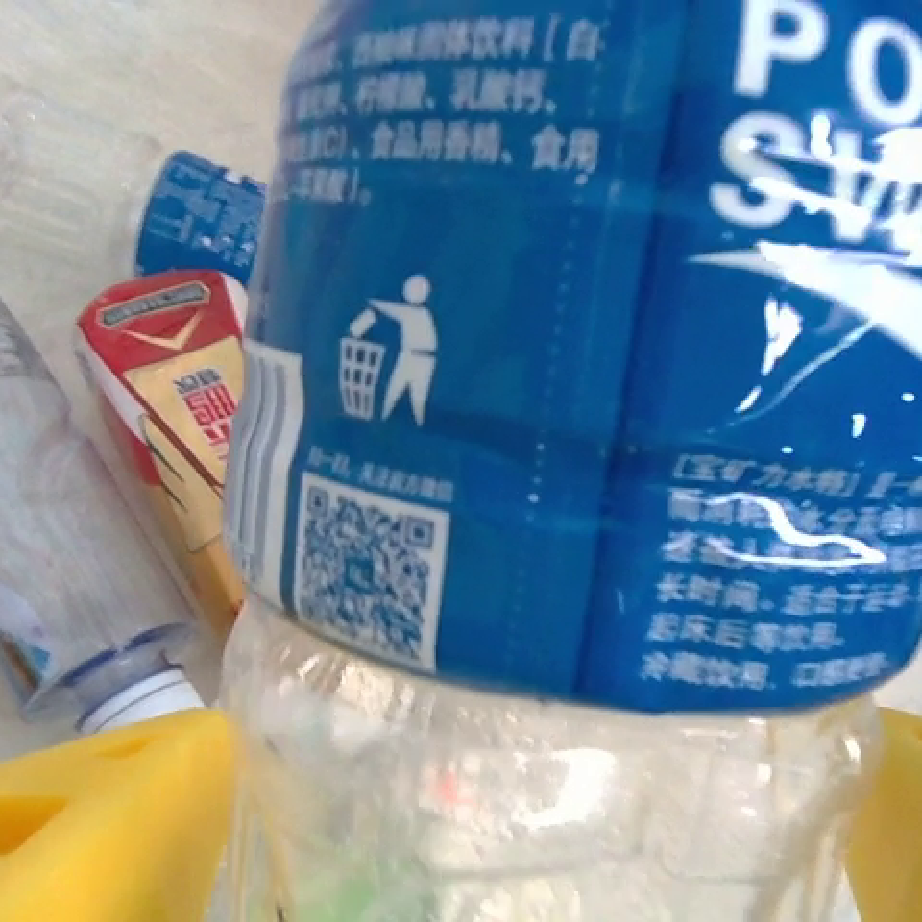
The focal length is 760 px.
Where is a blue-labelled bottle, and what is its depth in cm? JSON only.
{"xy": [48, 181], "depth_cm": 29.5}
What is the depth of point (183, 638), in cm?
24.6
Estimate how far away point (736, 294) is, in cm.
6.2
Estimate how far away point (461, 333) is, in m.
0.066
